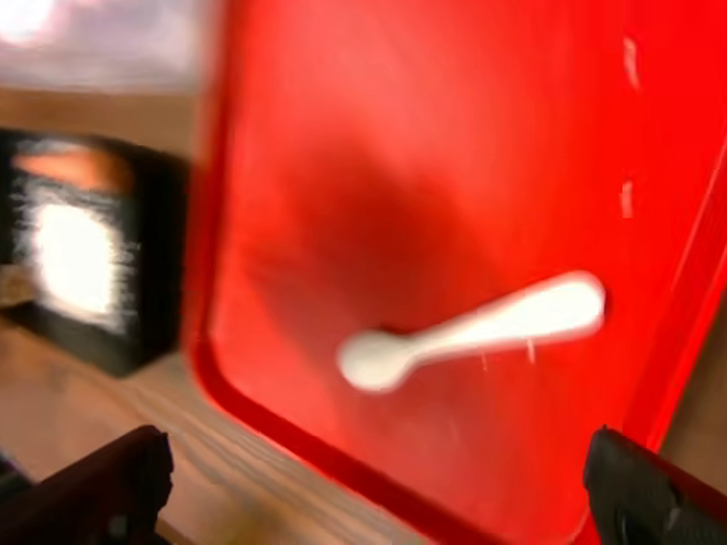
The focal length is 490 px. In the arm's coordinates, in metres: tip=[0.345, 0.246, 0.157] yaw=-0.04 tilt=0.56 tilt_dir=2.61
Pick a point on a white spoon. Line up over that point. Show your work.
White spoon: pixel (550, 312)
Where the gripper would land: (541, 295)
Offset right in the image ≈ 0.004 m
Offset up in the image ≈ -0.008 m
Image right, in the arm's axes = (cos(yaw), sin(yaw)) = (cos(-0.04), sin(-0.04)) = (0.999, -0.040)
Image up, in the arm's axes = (-sin(yaw), cos(yaw)) = (0.040, 0.999)
Move = offset right · image right + offset up · image up = 0.004 · (0.999, -0.040) + (-0.008) · (0.040, 0.999) = (0.004, -0.008) m
Goal = tip + move = (0.345, 0.246) + (0.004, -0.008) = (0.349, 0.238) m
Length of the move = √(0.004² + (-0.008)²) = 0.009 m
Lined up before moving (within 0.02 m)? 0.009 < 0.02, so yes
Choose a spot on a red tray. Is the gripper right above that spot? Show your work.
Red tray: pixel (473, 149)
Where the gripper would land: (541, 295)
Offset right in the image ≈ -0.038 m
Offset up in the image ≈ 0.069 m
Image right, in the arm's axes = (cos(yaw), sin(yaw)) = (cos(-0.04), sin(-0.04)) = (0.999, -0.040)
Image up, in the arm's axes = (-sin(yaw), cos(yaw)) = (0.040, 0.999)
Move = offset right · image right + offset up · image up = -0.038 · (0.999, -0.040) + 0.069 · (0.040, 0.999) = (-0.035, 0.070) m
Goal = tip + move = (0.345, 0.246) + (-0.035, 0.070) = (0.310, 0.316) m
Length of the move = √((-0.035)² + 0.070²) = 0.078 m
Lined up (within 0.02 m)? 0.078 ≥ 0.02, so no
